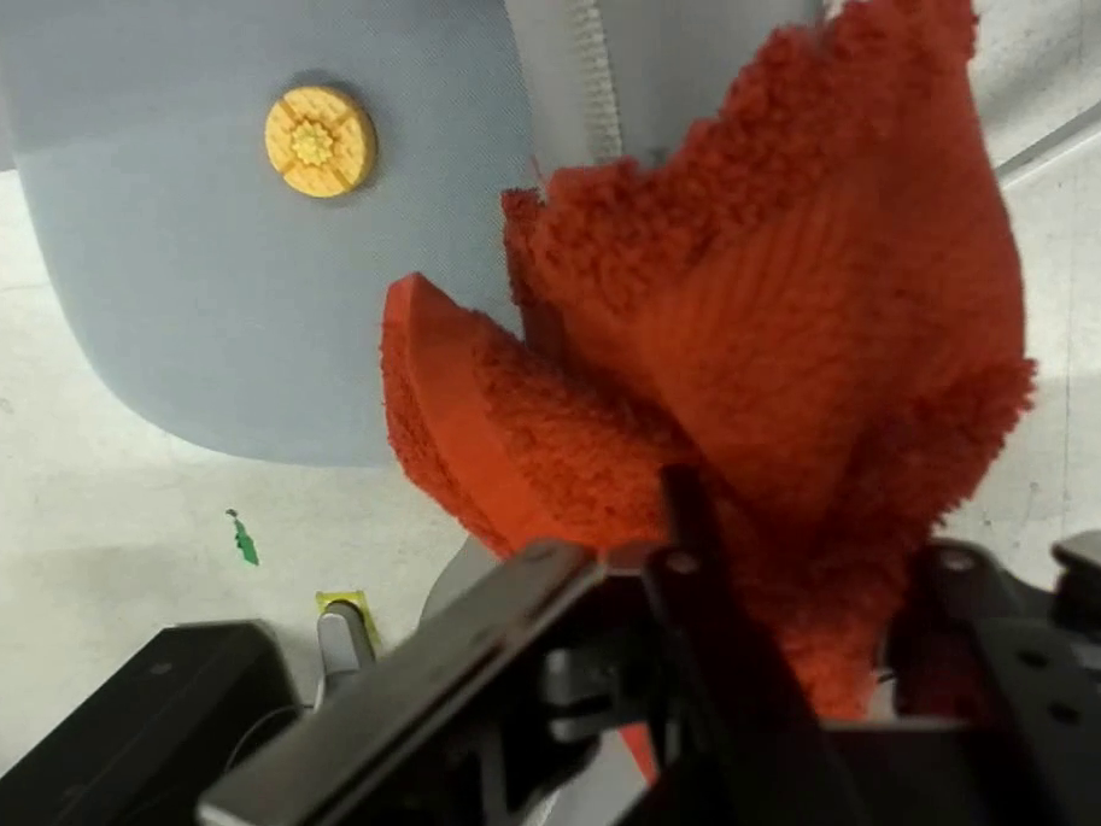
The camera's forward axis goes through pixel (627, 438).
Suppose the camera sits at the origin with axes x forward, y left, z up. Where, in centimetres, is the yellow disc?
(61.1, 20.8, 20.7)
